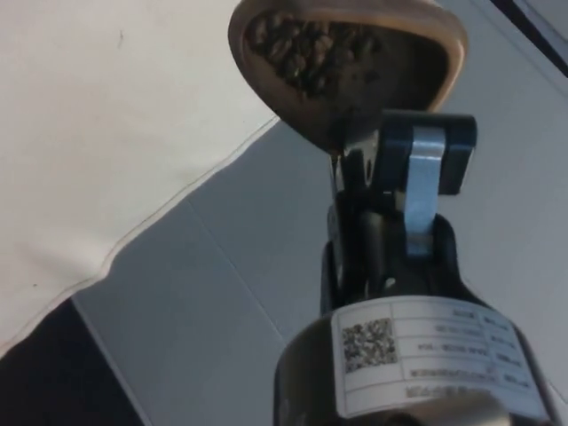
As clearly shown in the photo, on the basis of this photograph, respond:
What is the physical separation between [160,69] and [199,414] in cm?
105.2

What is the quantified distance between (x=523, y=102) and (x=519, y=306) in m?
0.395

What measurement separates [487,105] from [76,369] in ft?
3.753

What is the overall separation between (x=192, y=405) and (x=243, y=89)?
97.9 centimetres

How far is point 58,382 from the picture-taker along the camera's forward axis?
1.379 m

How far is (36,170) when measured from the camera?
1.440 ft

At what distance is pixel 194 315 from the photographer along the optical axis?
1.304 meters

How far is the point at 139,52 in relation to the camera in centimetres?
39.8

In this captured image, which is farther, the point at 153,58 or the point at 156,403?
the point at 156,403

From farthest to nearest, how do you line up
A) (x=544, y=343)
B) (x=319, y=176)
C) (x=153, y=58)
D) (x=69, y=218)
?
(x=319, y=176) → (x=544, y=343) → (x=69, y=218) → (x=153, y=58)

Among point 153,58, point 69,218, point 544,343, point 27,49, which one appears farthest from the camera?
point 544,343

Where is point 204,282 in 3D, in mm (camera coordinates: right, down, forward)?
(-196, 145, 1298)

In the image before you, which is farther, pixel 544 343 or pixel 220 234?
pixel 220 234

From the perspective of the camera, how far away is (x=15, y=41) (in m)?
0.325

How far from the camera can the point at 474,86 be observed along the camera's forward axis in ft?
3.572

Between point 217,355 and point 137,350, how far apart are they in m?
0.210

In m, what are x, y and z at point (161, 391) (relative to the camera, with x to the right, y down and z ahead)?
(-0.302, 0.413, 1.323)

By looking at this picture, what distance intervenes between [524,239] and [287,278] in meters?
0.505

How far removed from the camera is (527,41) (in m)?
1.054

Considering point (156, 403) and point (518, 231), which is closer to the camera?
point (518, 231)

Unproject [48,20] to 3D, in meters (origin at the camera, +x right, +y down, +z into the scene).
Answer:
(-0.143, -0.121, 0.328)

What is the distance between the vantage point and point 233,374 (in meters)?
1.276

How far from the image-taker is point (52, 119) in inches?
15.79
